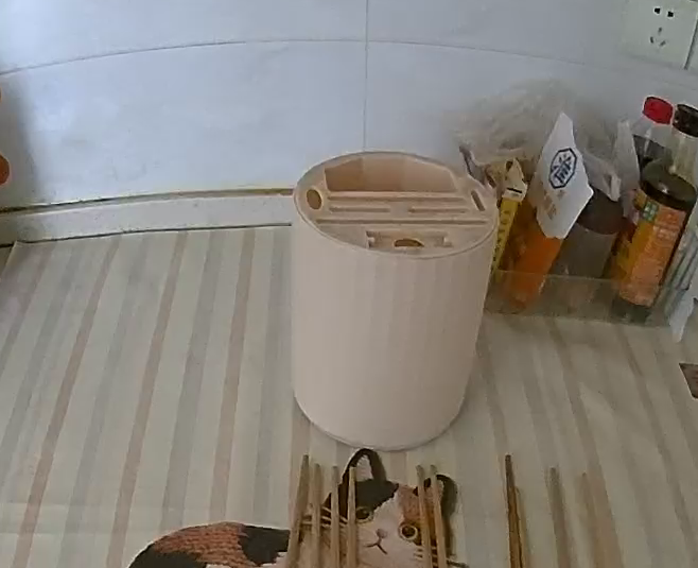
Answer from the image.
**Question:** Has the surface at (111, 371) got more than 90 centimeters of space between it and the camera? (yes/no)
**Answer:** No

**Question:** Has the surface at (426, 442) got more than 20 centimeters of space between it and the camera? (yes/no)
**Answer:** Yes

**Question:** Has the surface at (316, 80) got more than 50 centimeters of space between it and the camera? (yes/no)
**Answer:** Yes

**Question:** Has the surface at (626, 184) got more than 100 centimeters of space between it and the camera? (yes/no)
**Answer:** No

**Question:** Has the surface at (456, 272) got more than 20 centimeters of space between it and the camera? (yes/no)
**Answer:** Yes

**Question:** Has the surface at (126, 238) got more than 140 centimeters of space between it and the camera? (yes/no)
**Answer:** No

